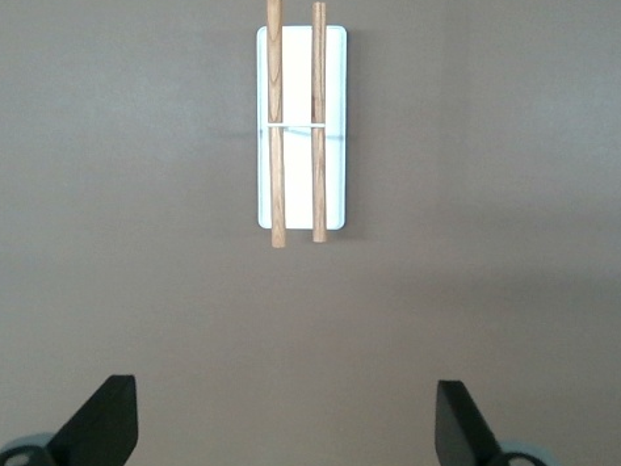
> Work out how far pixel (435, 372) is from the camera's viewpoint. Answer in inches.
Pixel (435, 372) sits about 25.3 in away.
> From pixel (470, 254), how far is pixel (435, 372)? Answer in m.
Just about 0.157 m.
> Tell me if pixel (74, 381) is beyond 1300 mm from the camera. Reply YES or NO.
NO
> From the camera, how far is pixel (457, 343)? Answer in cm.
The camera is 63.6 cm from pixel (457, 343).
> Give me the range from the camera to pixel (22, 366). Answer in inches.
I'd say 26.8 in.
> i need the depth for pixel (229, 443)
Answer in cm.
About 67.8 cm.
